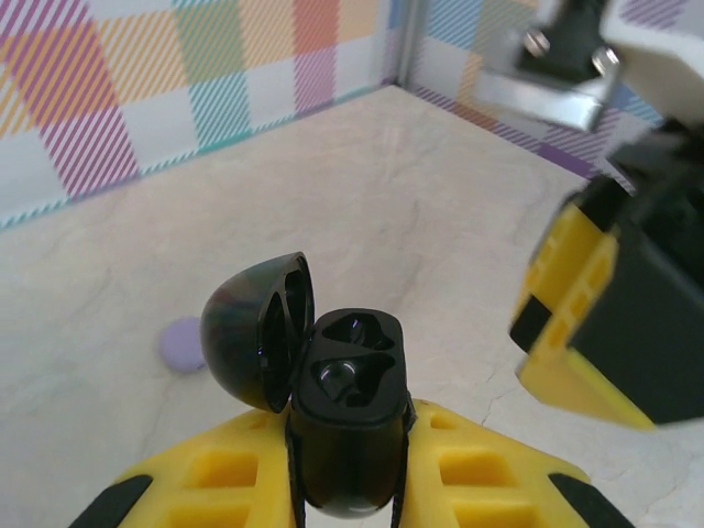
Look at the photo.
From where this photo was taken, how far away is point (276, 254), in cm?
about 45.6cm

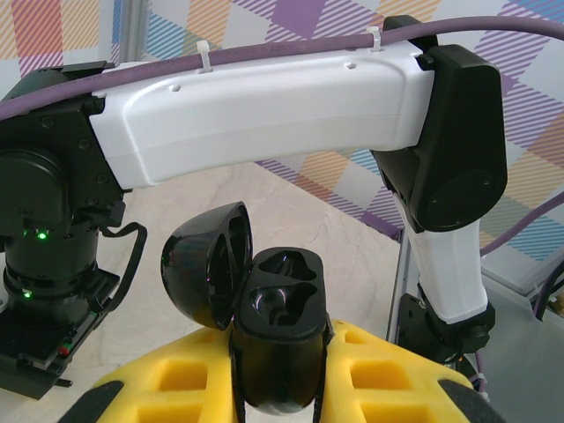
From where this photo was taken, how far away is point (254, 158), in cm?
about 20.5cm

